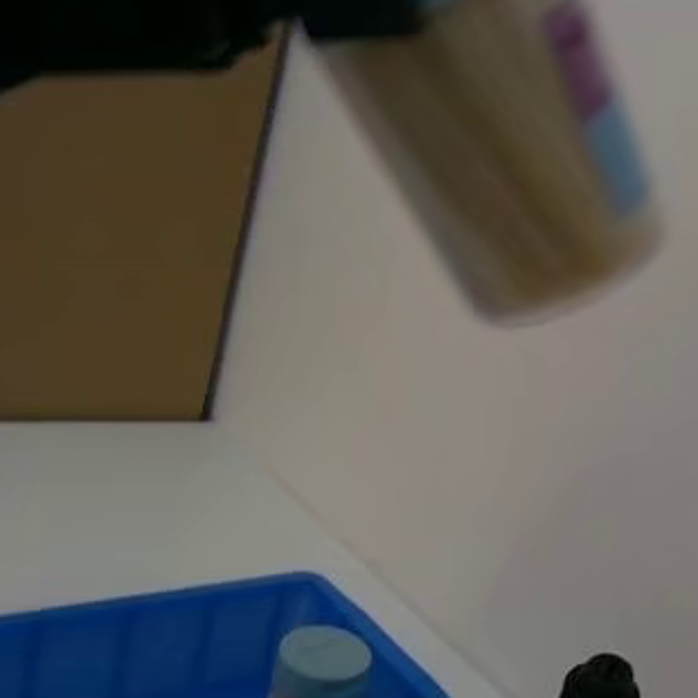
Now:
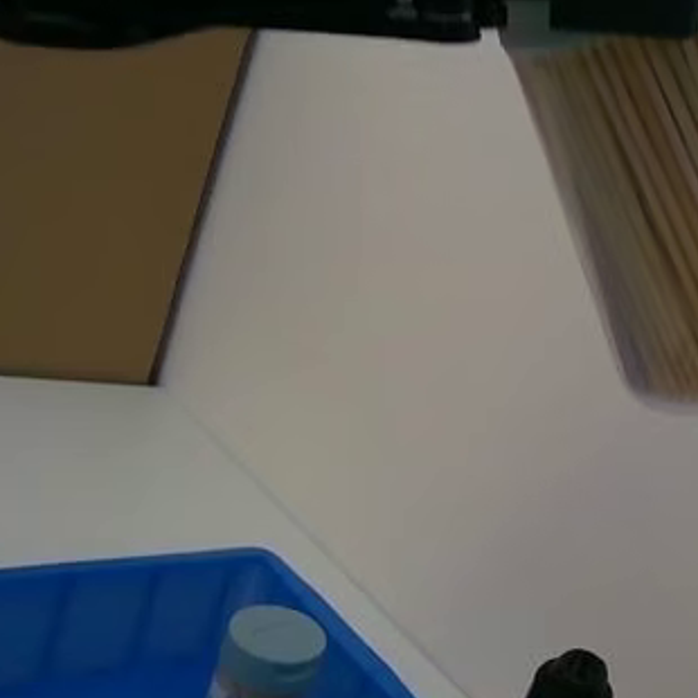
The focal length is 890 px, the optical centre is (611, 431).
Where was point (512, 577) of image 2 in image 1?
[548, 586]
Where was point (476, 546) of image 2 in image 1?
[512, 557]
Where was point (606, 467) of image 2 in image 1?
[631, 475]
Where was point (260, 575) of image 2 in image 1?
[310, 597]
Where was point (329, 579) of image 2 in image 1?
[378, 597]
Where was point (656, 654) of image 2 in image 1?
[688, 654]
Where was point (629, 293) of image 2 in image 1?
moved
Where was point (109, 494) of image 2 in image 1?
[167, 526]
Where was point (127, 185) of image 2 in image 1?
[167, 232]
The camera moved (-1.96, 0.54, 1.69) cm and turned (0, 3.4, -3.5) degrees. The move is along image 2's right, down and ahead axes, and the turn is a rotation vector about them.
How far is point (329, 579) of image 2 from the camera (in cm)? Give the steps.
Same point in image 1: (378, 597)
Lens distortion: small
Corrected for the turn = (378, 597) rotated by (0, -3.4, 3.5) degrees = (311, 584)
Parallax in x = 311 - 329 = -18 px
Pixels from centre = 311 - 611 = -300 px
Depth = (focal length * move right - pixels from centre * move ahead) / parallax = (890 * (-1.96) - (-300) * 1.69) / (-18) = (-1744.4 - (-507)) / (-18) = -1237.4 / (-18) = 68.7 cm
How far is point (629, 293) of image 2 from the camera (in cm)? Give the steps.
Same point in image 1: it moved, so can't triangulate
Estimated depth ≈ 13.5 cm
